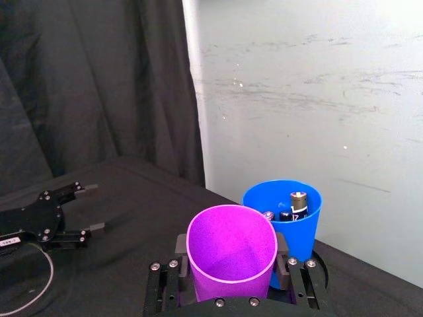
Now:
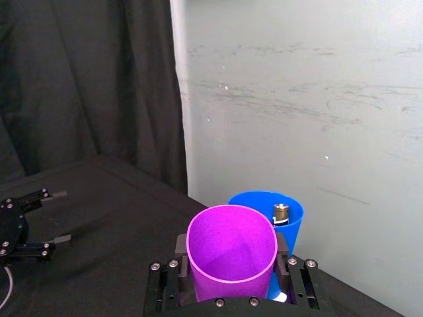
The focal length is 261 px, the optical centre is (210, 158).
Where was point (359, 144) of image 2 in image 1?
[379, 132]
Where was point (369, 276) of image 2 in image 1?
[395, 266]
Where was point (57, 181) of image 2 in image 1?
[82, 182]
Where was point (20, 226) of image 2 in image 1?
[58, 215]
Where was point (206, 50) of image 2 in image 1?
[219, 49]
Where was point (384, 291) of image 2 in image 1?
[412, 282]
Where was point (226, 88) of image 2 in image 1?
[241, 85]
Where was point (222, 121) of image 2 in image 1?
[238, 118]
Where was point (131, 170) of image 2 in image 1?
[152, 168]
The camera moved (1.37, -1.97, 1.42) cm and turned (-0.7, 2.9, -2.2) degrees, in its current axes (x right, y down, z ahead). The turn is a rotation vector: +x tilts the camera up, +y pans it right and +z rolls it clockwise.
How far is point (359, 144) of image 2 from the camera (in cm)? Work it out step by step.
In image 1: (379, 132)
Lens distortion: small
With the camera's turn undone = (379, 132) rotated by (0.7, -2.9, 2.2) degrees = (362, 136)
Shift in y = 136 - 144 = -8 px, too small to triangulate
Depth by eye ≈ 56.7 cm
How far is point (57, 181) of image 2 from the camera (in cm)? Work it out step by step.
In image 1: (82, 182)
Lens distortion: small
With the camera's turn undone = (82, 182) rotated by (0.7, -2.9, 2.2) degrees = (65, 174)
Shift in x = 65 - 57 = 8 px, too small to triangulate
Depth by eye ≈ 67.9 cm
